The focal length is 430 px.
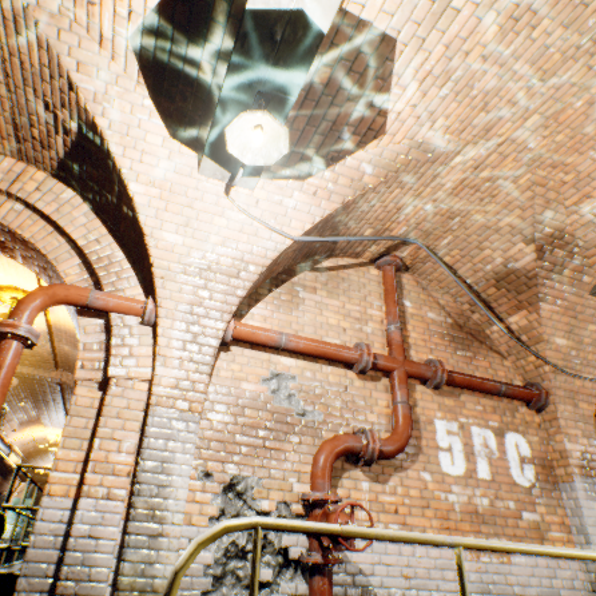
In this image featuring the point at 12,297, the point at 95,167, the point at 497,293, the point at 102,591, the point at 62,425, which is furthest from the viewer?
the point at 62,425

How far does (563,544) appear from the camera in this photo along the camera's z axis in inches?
199

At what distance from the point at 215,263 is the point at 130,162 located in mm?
1225

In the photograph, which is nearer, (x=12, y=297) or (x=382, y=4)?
(x=382, y=4)

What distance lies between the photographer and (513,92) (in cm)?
389

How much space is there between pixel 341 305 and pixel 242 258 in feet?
5.26

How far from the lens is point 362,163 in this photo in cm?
433

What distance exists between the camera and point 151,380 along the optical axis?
3881 mm

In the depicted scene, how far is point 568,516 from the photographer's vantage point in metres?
5.26

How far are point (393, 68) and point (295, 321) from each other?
269 cm

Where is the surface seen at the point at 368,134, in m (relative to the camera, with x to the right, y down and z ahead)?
(0.63, -1.51, 4.07)

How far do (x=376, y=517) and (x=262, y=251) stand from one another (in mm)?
2913

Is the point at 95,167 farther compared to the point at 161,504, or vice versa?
the point at 95,167

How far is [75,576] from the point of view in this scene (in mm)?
2997

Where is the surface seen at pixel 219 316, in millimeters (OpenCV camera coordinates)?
(-803, 188, 4251)

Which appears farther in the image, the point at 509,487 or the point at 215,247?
the point at 509,487

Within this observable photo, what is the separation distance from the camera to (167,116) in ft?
12.4

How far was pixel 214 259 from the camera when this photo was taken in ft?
14.0

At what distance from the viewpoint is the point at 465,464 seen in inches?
198

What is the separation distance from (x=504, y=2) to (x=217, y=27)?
6.72ft

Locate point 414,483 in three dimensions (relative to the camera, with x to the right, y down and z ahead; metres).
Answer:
(1.23, 2.00, 4.65)

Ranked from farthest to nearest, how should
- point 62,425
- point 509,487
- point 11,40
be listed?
point 62,425, point 509,487, point 11,40

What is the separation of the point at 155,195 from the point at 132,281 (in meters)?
0.91
